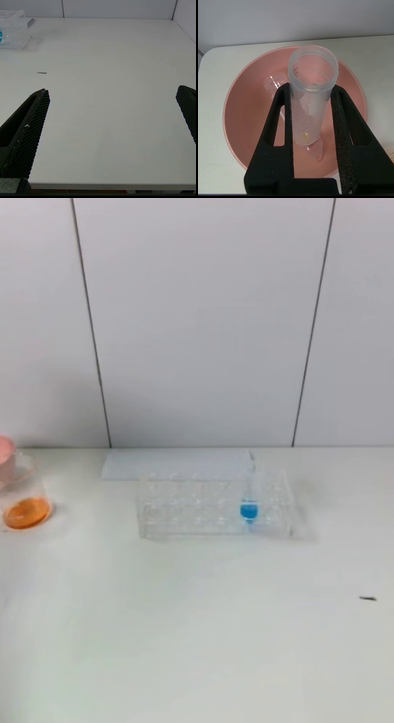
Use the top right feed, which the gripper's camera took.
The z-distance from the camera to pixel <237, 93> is 8.4 in.
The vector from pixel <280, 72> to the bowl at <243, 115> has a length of 2.9 in.
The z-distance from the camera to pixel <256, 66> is 8.7 in.
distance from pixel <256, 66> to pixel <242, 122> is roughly 2.7 in
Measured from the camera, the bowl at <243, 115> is 8.7 in away.
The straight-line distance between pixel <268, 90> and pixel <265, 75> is 0.8 in.
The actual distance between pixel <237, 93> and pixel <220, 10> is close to 4.7 in.
